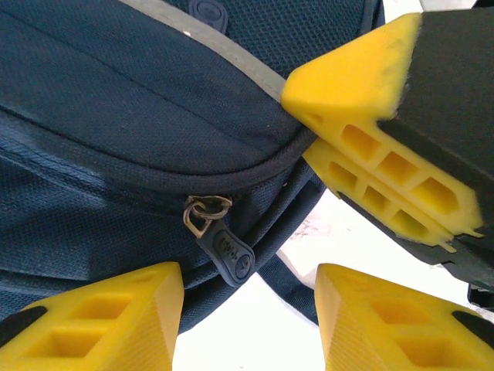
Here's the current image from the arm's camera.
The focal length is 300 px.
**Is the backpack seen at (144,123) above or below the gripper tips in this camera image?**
The backpack seen at (144,123) appears above the gripper tips in the camera image.

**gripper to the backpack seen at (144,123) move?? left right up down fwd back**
1.1 inches left, 1.9 inches up and 0.2 inches forward from the fingertips.

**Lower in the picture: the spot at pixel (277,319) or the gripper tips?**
In the picture, the spot at pixel (277,319) appears lower than the gripper tips.

